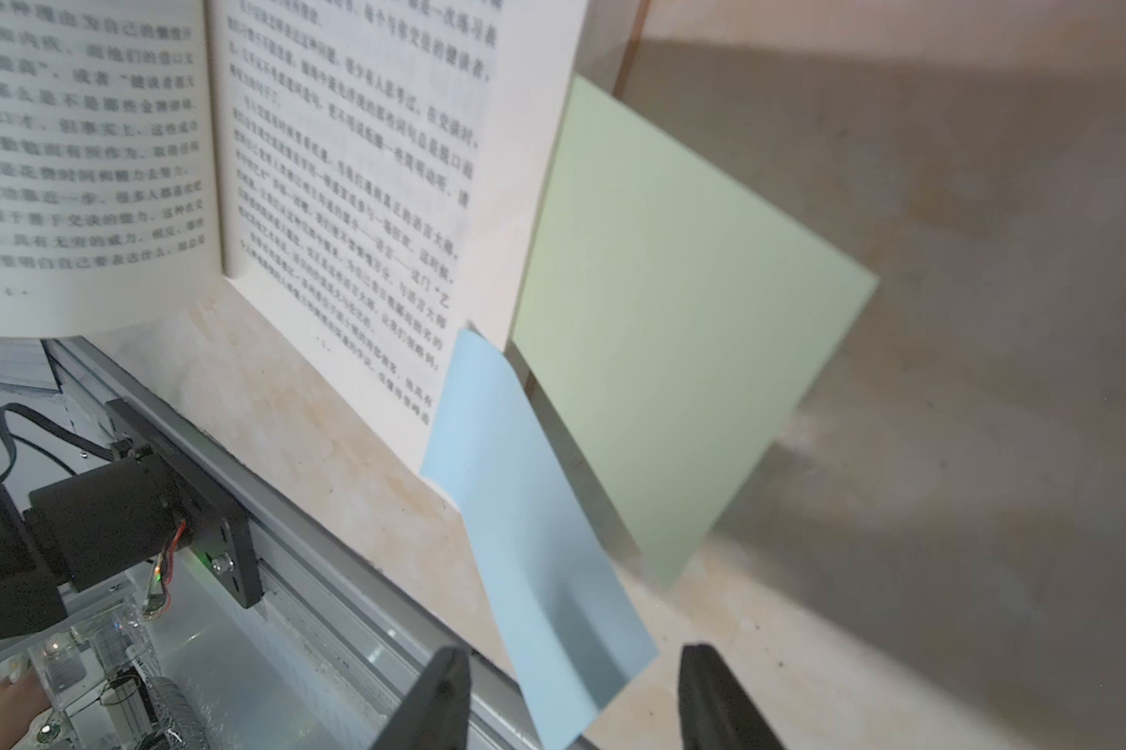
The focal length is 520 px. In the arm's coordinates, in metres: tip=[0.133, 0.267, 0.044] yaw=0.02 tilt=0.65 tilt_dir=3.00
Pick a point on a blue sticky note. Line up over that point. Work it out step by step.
Blue sticky note: pixel (521, 508)
Going straight down, the gripper lands at: (662, 540)
Gap right in the picture ≈ -0.026 m
Gap up in the picture ≈ 0.007 m
Picture right, in the arm's axes = (cos(yaw), sin(yaw)) = (cos(0.02), sin(0.02)) = (1.000, 0.020)
Picture up, in the arm's axes = (-sin(yaw), cos(yaw)) = (-0.020, 1.000)
Move = gap right × picture right + gap up × picture up = -0.026 × (1.000, 0.020) + 0.007 × (-0.020, 1.000) = (-0.026, 0.006) m
Goal = tip + move = (0.133, 0.267) + (-0.026, 0.006) = (0.107, 0.273) m
Length of the move = √((-0.026)² + 0.006²) = 0.027 m
Lined up to begin with (within 0.02 m)? 0.027 ≥ 0.02, so no
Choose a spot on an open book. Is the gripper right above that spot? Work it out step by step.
Open book: pixel (351, 107)
Going straight down, the gripper lands at: (662, 540)
Gap right in the picture ≈ -0.082 m
Gap up in the picture ≈ 0.087 m
Picture right, in the arm's axes = (cos(yaw), sin(yaw)) = (cos(0.02), sin(0.02)) = (1.000, 0.020)
Picture up, in the arm's axes = (-sin(yaw), cos(yaw)) = (-0.020, 1.000)
Move = gap right × picture right + gap up × picture up = -0.082 × (1.000, 0.020) + 0.087 × (-0.020, 1.000) = (-0.084, 0.085) m
Goal = tip + move = (0.133, 0.267) + (-0.084, 0.085) = (0.049, 0.352) m
Length of the move = √((-0.084)² + 0.085²) = 0.120 m
Lined up (within 0.02 m)? 0.120 ≥ 0.02, so no
